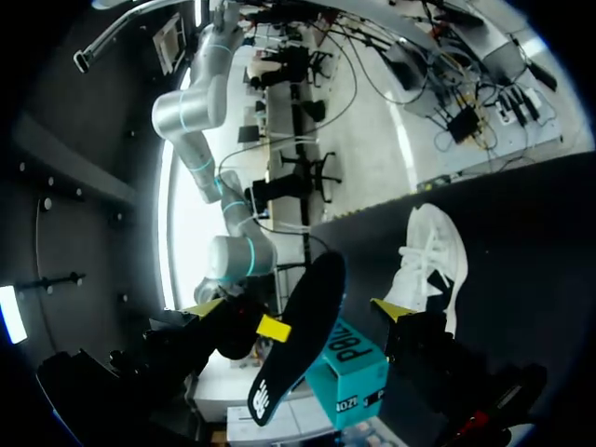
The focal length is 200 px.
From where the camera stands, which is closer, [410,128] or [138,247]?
[410,128]

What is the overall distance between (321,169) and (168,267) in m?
2.71

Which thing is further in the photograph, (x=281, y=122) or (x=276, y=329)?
(x=281, y=122)

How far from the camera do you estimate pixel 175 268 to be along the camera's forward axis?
2879 mm

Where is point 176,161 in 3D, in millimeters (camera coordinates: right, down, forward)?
(-2248, -1233, 2966)

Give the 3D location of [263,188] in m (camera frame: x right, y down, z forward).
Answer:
(-0.401, -0.450, 2.162)

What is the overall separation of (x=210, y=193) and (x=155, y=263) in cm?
256.1

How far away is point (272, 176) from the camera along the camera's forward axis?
2.78 metres

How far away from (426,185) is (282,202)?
2.60m

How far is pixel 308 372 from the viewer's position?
2.314 feet

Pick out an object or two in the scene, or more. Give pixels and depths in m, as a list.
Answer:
- shoe (431, 255): 0.241 m
- insole (304, 326): 0.195 m

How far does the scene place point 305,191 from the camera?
90.22 inches

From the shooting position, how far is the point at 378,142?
4.905 ft

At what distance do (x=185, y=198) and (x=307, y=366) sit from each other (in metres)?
3.52

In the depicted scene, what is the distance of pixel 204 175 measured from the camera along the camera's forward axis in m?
0.56

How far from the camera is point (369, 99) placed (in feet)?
4.87

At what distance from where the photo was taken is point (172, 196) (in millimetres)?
2937

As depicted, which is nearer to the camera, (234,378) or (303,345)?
(303,345)
